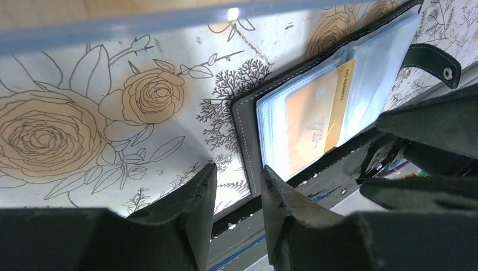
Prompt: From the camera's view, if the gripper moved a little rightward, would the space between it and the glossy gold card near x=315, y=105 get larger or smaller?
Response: smaller

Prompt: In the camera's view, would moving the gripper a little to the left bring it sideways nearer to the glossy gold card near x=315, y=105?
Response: no

